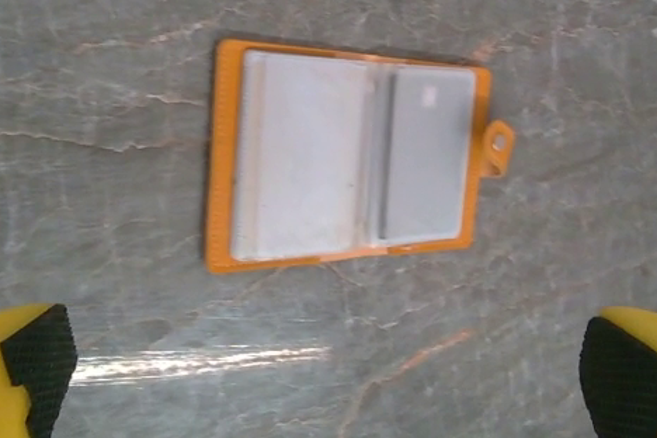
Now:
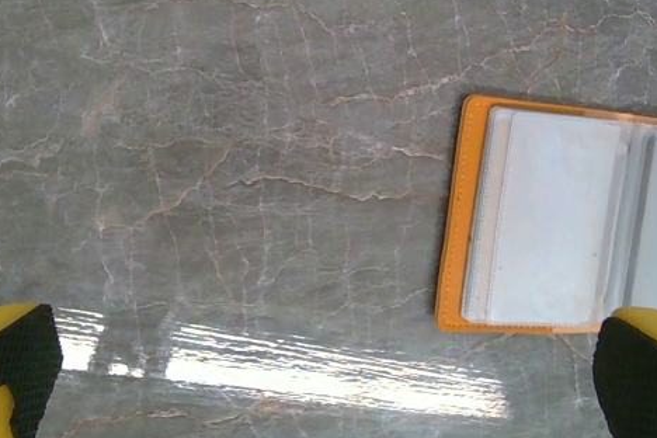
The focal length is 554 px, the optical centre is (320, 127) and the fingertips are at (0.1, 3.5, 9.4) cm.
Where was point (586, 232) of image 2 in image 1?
[342, 166]
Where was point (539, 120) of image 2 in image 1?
[291, 61]
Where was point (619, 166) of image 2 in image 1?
[368, 103]
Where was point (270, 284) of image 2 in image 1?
[20, 249]
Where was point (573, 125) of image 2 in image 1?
[323, 66]
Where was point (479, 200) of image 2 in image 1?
[239, 142]
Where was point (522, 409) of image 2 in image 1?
[299, 337]
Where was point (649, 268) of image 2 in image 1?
[399, 194]
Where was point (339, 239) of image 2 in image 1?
[96, 193]
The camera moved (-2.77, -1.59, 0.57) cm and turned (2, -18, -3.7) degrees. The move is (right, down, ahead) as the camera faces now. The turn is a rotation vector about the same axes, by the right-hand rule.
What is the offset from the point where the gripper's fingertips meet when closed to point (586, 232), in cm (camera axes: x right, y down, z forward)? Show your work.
Match in image 1: (342, 166)
Lens distortion: small
With the camera's turn undone = (342, 166) rotated by (-2, 18, 3.7) degrees = (521, 196)
Parallax in x = 521 - 586 = -65 px
Pixels from centre = 521 - 320 = 201 px
Depth = (focal length · move right - pixels from centre · move ahead) / parallax = (554 · (-2.77) - 201 · 0.57) / (-65) = (-1534.58 - 114.57) / (-65) = -1649.15 / (-65) = 25.4 cm
Right of the camera = (x - centre x) · depth / focal length = (586 - 320) · 25.4 / 554 = 12.2 cm
Down from the camera = (y - centre y) · depth / focal length = (232 - 127) · 25.4 / 554 = 4.8 cm
Offset = (right, down, depth) - fingertips = (12.2, 4.8, 25.4) - (0.1, 3.5, 9.4) = (12.1, 1.3, 16.0) cm
Would the fingertips close on that exact spot? no
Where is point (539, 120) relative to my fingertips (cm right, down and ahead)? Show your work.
Match in image 1: (291, 61)
Lens distortion: small
With the camera's turn undone = (291, 61) rotated by (-2, 18, 3.7) degrees = (472, 83)
Parallax in x = 472 - 539 = -67 px
Pixels from centre = 472 - 320 = 152 px
Depth = (focal length · move right - pixels from centre · move ahead) / parallax = (554 · (-2.77) - 152 · 0.57) / (-67) = (-1534.58 - 86.64) / (-67) = -1621.22 / (-67) = 24.2 cm
Right of the camera = (x - centre x) · depth / focal length = (539 - 320) · 24.2 / 554 = 9.6 cm
Down from the camera = (y - centre y) · depth / focal length = (120 - 127) · 24.2 / 554 = -0.3 cm
Offset = (right, down, depth) - fingertips = (9.6, -0.3, 24.2) - (0.1, 3.5, 9.4) = (9.5, -3.8, 14.8) cm
Would the fingertips close on that exact spot? no
